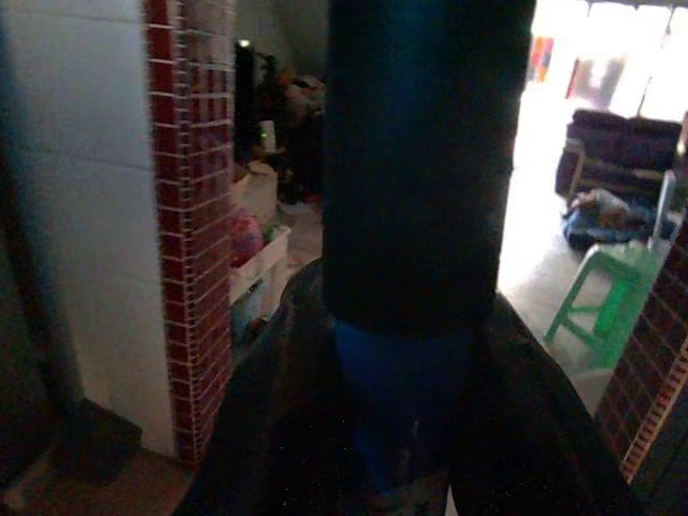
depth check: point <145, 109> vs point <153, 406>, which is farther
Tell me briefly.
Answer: Of the two, point <145, 109> and point <153, 406>, the farther is point <153, 406>.
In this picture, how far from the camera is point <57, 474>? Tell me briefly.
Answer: The estimated depth of point <57, 474> from the camera is 936 mm.
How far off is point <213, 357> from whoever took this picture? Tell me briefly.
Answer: Measured from the camera, point <213, 357> is 941 mm away.
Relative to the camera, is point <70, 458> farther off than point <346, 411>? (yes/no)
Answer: yes
